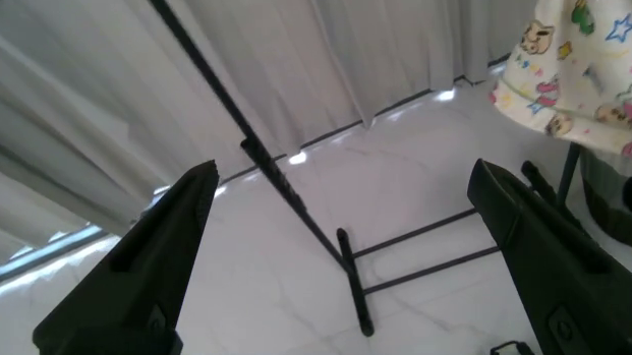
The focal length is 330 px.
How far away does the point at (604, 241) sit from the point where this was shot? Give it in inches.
Approx. 38.6 in

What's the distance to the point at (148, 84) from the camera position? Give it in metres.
Approx. 1.275 m

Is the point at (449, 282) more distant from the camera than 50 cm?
Yes

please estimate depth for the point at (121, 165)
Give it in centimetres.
Approx. 151.4 cm

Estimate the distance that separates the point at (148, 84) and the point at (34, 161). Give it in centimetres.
Approx. 56.7 cm

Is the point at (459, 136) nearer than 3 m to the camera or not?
Yes

